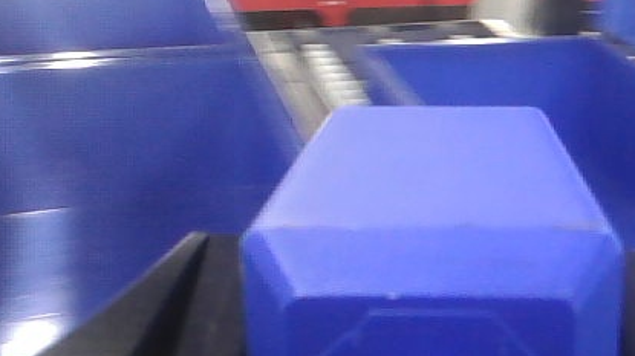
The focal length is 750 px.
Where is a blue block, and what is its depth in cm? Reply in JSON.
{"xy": [432, 257], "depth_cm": 8.3}
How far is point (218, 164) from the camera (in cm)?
86.1
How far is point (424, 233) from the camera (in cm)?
8.7
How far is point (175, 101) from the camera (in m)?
0.830
